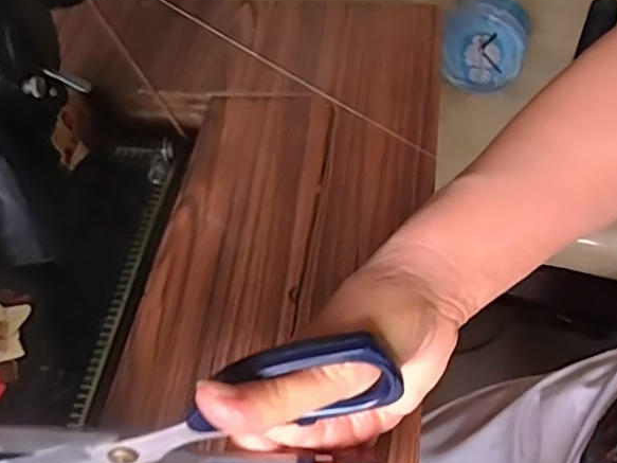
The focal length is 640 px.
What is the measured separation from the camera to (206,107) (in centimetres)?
52.6

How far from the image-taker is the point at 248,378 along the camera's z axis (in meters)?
0.218

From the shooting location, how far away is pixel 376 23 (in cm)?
55.0

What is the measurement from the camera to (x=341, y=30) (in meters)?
0.553

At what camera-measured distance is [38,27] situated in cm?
38.9

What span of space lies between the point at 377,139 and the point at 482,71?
46.3cm

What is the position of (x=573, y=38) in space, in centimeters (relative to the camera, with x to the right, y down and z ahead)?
(36.9, -26.2, 89.6)

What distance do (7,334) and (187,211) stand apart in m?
0.129

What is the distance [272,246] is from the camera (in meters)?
0.413

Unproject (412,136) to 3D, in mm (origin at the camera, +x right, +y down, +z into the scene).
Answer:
(75, -64, 457)

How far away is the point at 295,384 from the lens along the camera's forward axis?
0.214 metres

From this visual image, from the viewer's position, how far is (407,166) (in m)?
0.432

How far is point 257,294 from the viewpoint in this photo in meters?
0.389

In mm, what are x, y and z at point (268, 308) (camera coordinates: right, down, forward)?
(-22, 47, 381)
